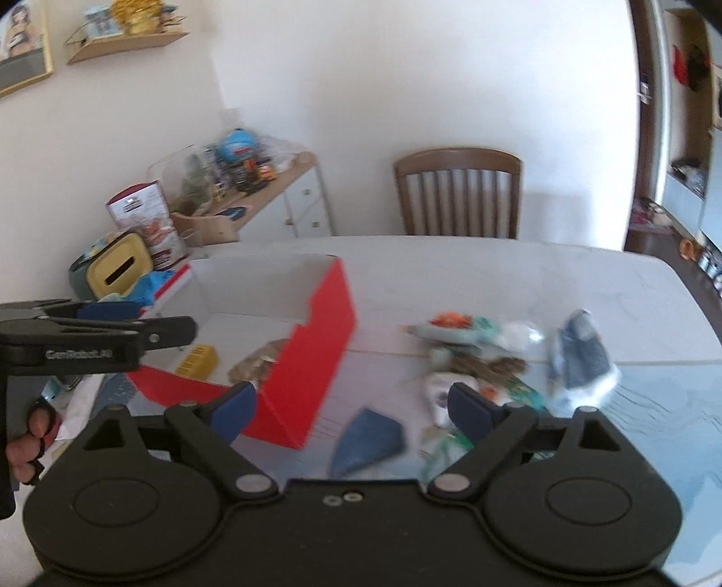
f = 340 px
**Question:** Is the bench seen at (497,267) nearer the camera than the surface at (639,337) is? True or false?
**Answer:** False

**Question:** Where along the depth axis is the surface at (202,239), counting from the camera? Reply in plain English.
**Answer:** Roughly 83.2 centimeters.

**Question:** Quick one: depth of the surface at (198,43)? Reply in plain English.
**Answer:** 92.1 centimeters, roughly.

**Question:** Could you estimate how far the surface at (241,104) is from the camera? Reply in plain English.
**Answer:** Depth: 114.7 centimeters.

